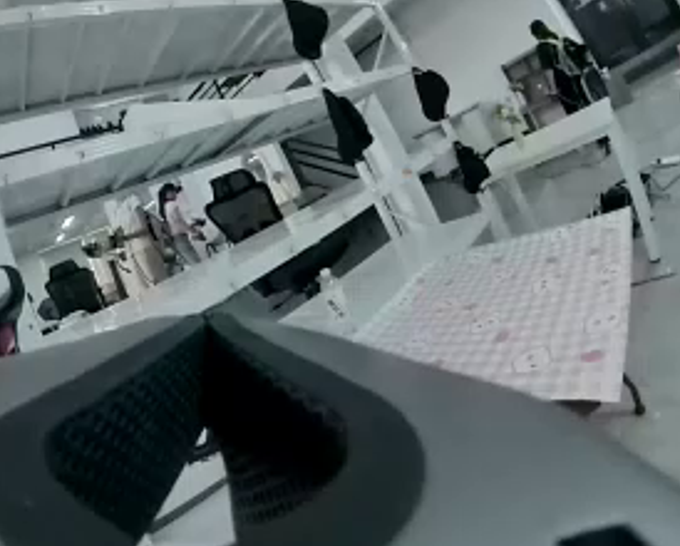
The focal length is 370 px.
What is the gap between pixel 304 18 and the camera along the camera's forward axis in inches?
46.10

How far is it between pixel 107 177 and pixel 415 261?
1298 mm

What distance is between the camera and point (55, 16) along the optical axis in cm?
60.4

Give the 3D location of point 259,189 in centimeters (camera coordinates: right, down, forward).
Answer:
(-54.0, -55.6, 251.9)

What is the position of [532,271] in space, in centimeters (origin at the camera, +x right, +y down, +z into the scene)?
(53.4, 1.9, 109.2)

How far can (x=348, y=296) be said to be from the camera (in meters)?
1.652

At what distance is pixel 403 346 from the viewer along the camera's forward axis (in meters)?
1.073

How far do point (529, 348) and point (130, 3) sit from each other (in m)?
1.323

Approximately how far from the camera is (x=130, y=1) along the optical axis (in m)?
0.752

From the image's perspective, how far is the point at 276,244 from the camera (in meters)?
1.026

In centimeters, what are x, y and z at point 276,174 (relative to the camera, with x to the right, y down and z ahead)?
(-71.5, -112.9, 430.5)

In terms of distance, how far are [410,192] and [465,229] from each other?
0.523m

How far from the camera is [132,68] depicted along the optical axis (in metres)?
1.140

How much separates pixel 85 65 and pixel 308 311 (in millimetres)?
1317

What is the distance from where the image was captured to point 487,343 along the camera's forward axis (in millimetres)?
910

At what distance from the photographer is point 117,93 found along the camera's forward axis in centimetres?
125.1
